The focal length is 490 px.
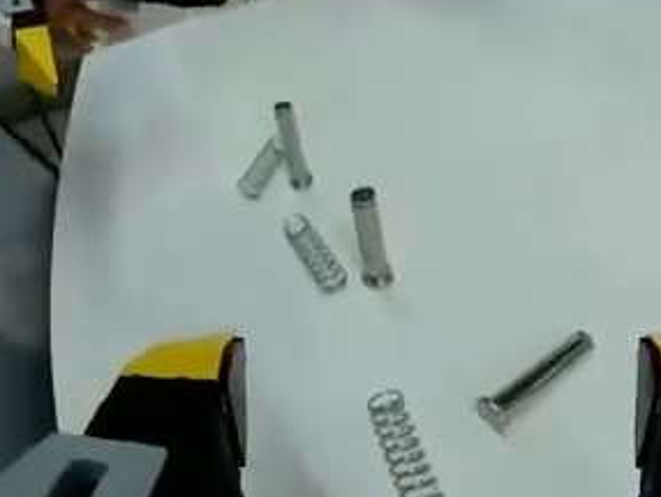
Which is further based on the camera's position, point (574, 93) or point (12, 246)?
point (574, 93)

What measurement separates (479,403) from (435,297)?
64 mm

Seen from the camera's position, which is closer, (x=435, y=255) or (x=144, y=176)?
(x=435, y=255)

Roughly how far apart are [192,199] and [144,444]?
270mm

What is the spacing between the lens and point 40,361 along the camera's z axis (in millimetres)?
274

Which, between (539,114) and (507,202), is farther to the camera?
(539,114)

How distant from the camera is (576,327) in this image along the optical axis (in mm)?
211

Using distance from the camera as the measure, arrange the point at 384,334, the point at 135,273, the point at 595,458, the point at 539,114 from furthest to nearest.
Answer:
the point at 539,114 → the point at 135,273 → the point at 384,334 → the point at 595,458

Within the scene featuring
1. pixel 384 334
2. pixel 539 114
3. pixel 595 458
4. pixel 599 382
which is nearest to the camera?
pixel 595 458

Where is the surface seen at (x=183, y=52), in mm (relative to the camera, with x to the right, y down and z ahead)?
(-182, -221, 532)

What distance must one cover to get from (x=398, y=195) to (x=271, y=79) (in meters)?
0.213

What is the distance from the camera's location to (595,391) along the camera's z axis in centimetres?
18.6

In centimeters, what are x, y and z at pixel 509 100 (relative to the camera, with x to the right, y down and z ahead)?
(14.0, -11.4, 35.3)

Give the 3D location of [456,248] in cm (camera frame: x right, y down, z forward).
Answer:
(6.8, 0.1, 26.2)

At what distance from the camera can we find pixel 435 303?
9.44 inches

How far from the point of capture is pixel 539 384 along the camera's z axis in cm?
19.4

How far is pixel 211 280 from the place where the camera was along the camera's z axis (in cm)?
27.7

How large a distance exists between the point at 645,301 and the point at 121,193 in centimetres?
35.3

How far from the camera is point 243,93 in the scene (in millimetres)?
429

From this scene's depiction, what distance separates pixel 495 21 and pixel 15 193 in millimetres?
499

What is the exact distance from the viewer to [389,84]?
1.312ft

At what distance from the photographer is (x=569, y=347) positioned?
0.201 m
